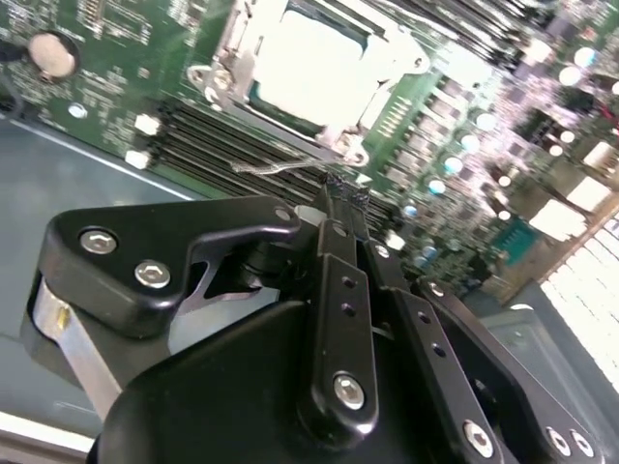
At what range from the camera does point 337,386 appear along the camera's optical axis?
0.063 metres

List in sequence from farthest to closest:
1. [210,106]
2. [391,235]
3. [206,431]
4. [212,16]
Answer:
[391,235]
[210,106]
[212,16]
[206,431]

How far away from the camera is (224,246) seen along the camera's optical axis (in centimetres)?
9.5

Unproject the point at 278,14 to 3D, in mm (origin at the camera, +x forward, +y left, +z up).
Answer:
(171, 13, 97)

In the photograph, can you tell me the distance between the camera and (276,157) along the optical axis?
21.2cm

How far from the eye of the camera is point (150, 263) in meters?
0.074

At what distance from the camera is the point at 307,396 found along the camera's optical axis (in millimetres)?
61

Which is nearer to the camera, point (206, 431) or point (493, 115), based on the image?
point (206, 431)

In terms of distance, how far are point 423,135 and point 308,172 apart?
2.54 inches

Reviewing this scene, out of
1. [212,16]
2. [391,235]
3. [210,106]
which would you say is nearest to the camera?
[212,16]

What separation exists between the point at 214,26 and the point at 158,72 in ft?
0.123

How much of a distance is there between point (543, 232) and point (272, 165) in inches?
6.28

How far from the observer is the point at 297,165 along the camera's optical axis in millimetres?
214

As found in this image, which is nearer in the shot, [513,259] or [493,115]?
[493,115]

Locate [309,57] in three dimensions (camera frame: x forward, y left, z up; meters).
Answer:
(0.178, -0.001, 0.081)

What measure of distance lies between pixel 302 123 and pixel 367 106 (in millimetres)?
34

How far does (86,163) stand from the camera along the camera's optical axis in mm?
203

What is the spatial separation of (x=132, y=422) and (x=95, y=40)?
7.72 inches

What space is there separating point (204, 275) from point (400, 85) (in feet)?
0.479

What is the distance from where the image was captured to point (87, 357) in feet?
0.223

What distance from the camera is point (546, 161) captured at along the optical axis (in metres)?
0.209

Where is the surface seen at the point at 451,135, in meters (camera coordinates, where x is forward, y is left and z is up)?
(0.204, -0.076, 0.050)

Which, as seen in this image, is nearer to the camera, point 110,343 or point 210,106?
point 110,343
